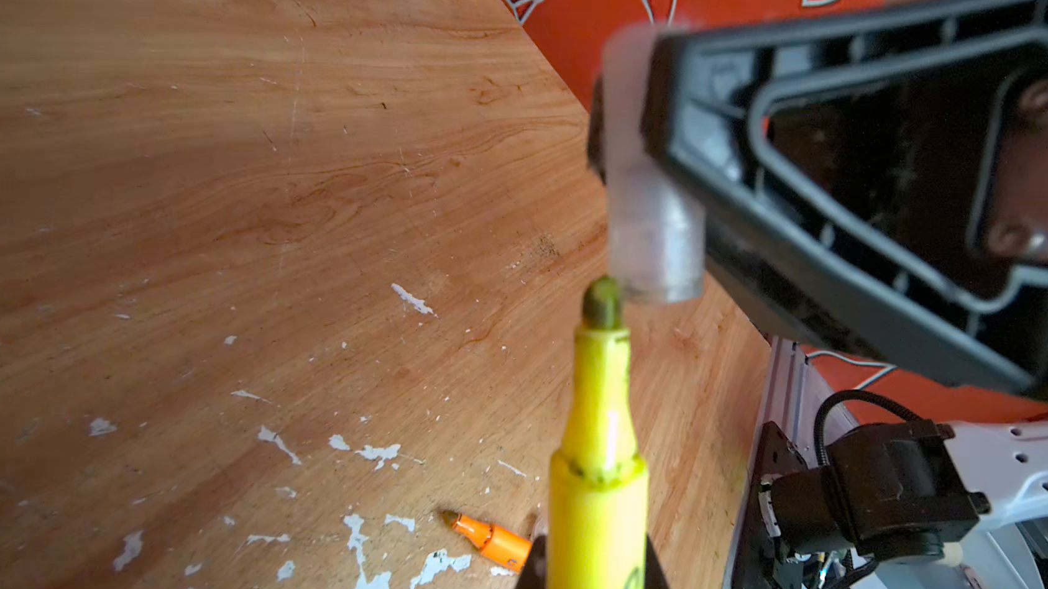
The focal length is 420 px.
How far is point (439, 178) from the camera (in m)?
0.327
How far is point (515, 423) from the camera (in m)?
0.270
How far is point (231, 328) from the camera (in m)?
0.198
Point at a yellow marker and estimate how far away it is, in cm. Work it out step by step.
Location: (598, 468)
Edges: (550, 489), (647, 494)
Apparent size = √((647 - 550)² + (494 - 489)²) = 97 px
Physical size ≈ 1.4 cm
Distance from the camera = focal length · physical size / apparent size = 420 · 1.4 / 97 = 6.1 cm
